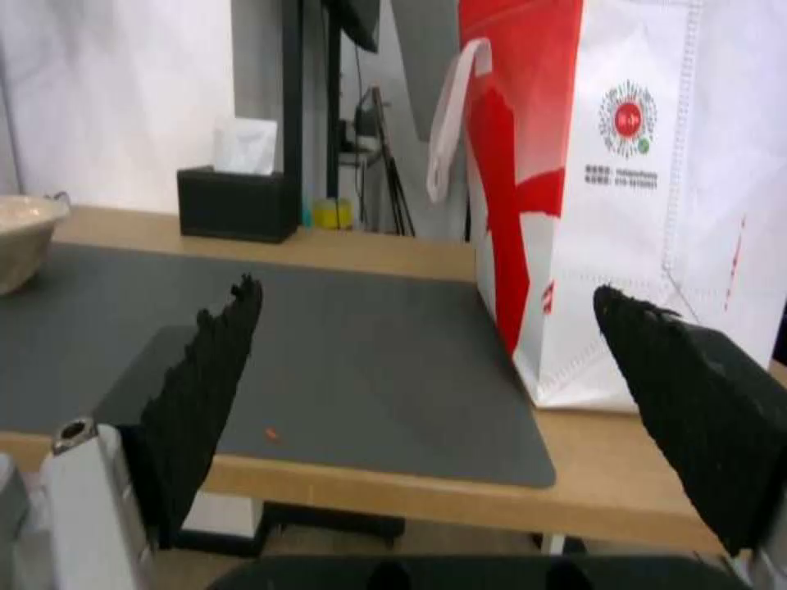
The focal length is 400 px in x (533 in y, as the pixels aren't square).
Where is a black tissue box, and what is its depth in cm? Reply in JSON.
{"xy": [228, 206], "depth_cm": 75.0}
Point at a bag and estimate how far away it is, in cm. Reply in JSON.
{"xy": [624, 121], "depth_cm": 31.0}
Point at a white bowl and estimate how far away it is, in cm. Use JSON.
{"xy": [31, 244], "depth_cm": 48.1}
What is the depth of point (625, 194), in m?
0.319
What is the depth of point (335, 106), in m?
1.487
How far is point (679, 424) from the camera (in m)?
0.092
